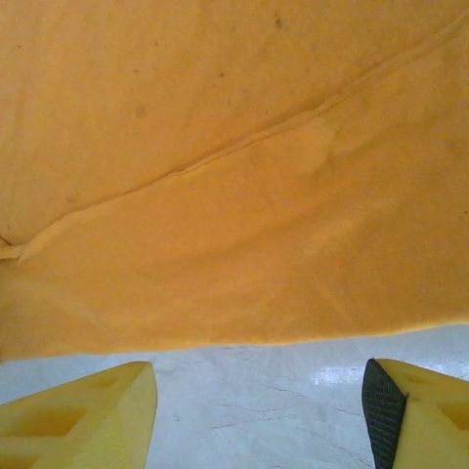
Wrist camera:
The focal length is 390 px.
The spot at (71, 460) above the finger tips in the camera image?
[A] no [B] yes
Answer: A
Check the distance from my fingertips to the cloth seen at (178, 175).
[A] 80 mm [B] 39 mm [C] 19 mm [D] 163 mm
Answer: D
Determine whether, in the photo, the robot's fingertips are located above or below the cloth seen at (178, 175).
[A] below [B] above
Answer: A
